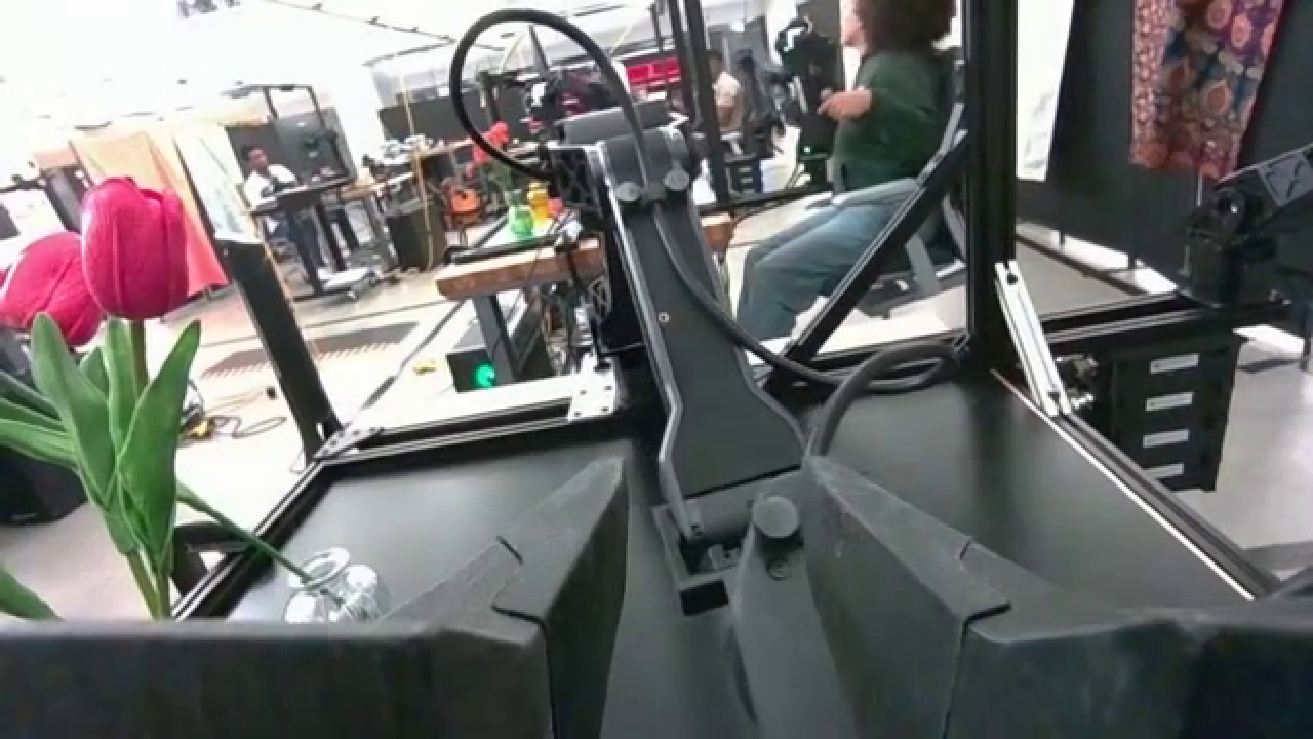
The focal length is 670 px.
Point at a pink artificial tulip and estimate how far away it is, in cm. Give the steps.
Position in the image: (134, 226)
Edges: (135, 185), (135, 319)
Apparent size = 319 - 185 = 134 px
Physical size ≈ 4.4 cm
Depth = focal length × physical size / apparent size = 670 × 4.4 / 134 = 22.0 cm
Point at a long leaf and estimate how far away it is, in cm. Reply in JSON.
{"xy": [148, 475], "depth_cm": 24.2}
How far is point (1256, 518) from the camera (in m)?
1.609
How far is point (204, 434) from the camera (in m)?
3.369
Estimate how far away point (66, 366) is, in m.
0.245
